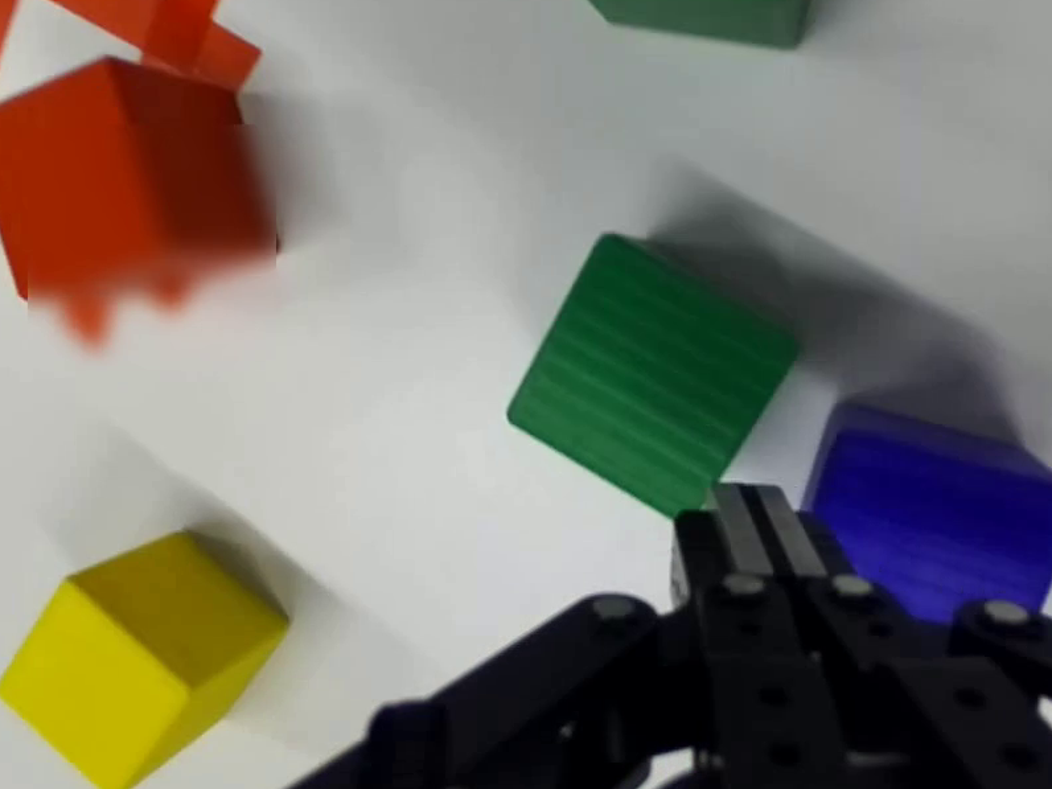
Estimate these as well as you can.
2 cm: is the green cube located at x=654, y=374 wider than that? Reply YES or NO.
YES

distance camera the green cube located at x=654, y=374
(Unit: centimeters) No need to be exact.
20 cm

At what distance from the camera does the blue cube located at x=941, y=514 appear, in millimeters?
185 mm

